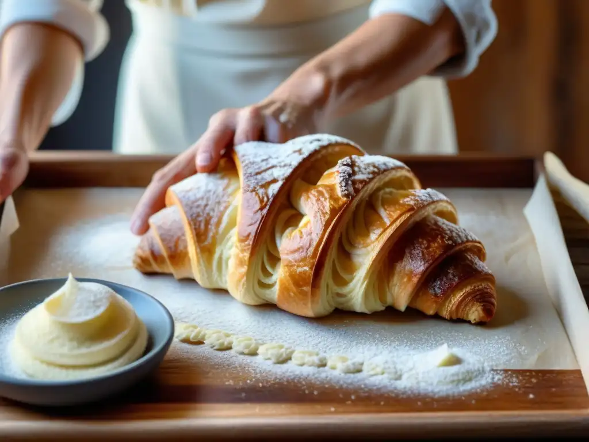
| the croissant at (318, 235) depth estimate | 77 centimeters |
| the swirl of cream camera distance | 69 centimeters |
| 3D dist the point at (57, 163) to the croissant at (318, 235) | 32 centimeters |
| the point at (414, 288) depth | 78 centimeters |
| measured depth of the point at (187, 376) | 73 centimeters |
